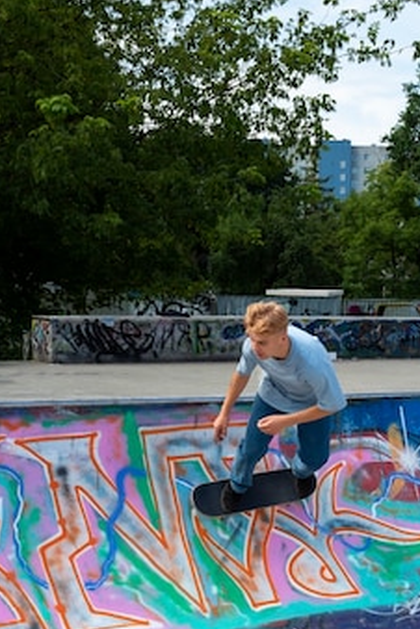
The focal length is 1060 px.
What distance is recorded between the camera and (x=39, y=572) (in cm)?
480

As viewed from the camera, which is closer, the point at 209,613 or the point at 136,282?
the point at 209,613

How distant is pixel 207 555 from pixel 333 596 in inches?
26.8

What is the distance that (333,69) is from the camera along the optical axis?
26.0 meters

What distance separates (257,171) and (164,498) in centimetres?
1972

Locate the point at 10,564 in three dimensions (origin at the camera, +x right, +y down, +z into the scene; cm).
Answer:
(-89, 113, 476)

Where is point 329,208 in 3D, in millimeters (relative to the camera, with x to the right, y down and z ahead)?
(8217, -7253, 72323)

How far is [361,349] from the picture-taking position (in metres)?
24.5

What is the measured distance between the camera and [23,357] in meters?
25.0

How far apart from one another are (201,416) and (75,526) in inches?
35.2

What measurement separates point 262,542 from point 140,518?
25.5 inches

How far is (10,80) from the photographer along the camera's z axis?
75.4 ft

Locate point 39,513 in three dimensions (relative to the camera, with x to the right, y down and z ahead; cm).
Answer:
(-79, 92, 492)

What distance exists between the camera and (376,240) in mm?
53841

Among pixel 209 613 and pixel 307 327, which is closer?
pixel 209 613

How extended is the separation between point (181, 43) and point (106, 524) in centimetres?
2156

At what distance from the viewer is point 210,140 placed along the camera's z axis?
83.3 feet

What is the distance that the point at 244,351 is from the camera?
505 cm

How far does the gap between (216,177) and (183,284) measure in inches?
112

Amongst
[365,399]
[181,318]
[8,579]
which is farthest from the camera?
[181,318]

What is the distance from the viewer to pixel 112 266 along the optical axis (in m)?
25.7

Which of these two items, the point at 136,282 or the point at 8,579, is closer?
the point at 8,579

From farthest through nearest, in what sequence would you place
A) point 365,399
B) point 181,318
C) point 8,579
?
point 181,318
point 365,399
point 8,579
